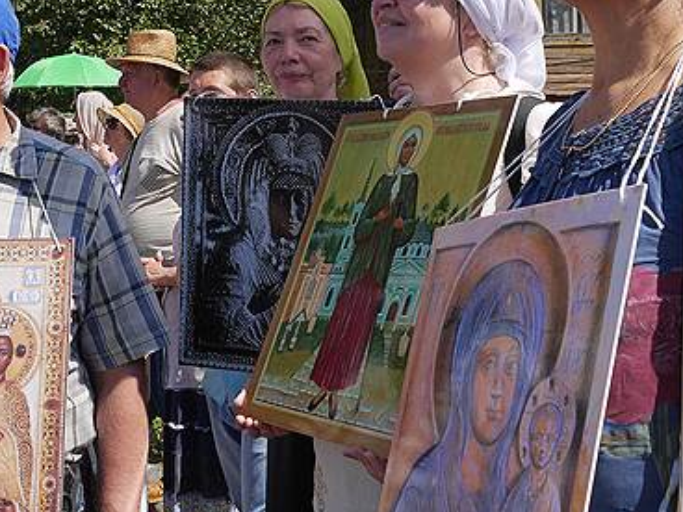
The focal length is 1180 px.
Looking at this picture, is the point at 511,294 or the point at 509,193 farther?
the point at 509,193

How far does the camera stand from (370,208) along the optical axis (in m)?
2.22

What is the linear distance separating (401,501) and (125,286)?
1.08m

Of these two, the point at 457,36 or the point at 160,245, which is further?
the point at 160,245

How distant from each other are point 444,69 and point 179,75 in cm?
320

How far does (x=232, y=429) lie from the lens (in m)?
3.83

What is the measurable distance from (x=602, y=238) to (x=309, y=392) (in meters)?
0.88

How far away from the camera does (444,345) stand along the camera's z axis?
1.66m

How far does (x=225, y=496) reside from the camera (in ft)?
17.6

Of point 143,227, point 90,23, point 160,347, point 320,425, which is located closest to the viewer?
point 320,425

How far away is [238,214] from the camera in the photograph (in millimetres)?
2882

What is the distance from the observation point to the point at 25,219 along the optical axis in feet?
8.11

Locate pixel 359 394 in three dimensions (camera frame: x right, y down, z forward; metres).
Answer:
(0.03, 0.24, 2.04)

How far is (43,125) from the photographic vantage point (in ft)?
31.9

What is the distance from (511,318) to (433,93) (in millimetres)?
1001

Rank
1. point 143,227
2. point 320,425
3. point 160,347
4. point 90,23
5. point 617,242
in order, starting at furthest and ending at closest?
point 90,23, point 143,227, point 160,347, point 320,425, point 617,242

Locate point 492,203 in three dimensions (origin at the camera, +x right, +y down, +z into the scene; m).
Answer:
(0.25, -0.09, 2.01)

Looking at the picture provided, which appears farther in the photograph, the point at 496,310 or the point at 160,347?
the point at 160,347

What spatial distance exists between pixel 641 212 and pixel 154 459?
18.0 ft

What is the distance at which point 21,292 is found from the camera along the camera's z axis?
2.33m

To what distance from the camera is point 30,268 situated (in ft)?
7.68

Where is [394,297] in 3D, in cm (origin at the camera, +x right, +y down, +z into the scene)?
(9, 7, 207)

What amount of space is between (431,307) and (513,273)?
200 millimetres
